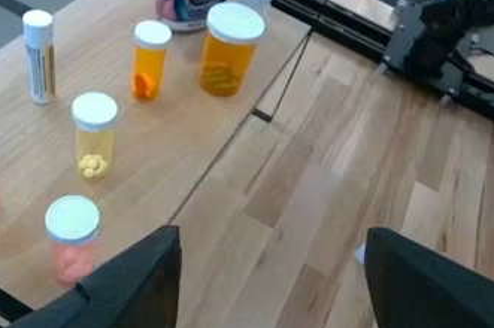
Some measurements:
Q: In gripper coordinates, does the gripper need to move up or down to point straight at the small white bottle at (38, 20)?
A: The gripper should go up.
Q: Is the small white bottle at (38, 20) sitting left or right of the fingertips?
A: Left, judging by the image.
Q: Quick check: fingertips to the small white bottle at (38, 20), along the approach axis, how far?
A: Looks like 23.4 cm.
